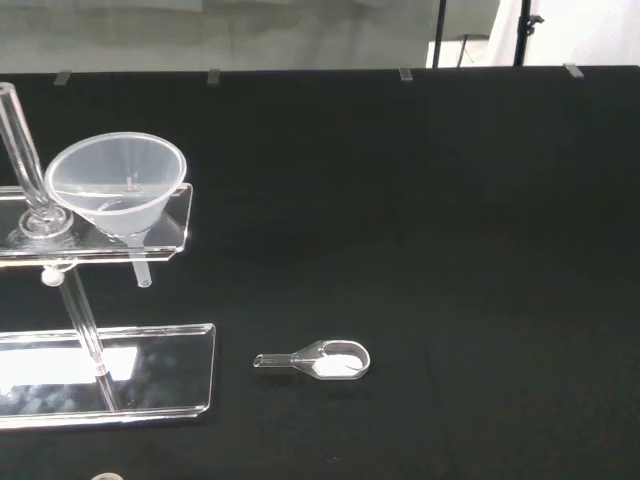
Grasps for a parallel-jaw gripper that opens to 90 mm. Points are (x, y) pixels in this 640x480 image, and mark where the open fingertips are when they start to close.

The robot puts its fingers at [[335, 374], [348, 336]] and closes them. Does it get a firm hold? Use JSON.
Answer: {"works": true}

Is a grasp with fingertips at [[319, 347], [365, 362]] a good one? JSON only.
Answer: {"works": false, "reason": "too_narrow"}

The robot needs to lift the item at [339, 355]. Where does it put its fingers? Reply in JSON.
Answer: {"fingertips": [[328, 382], [331, 331]]}

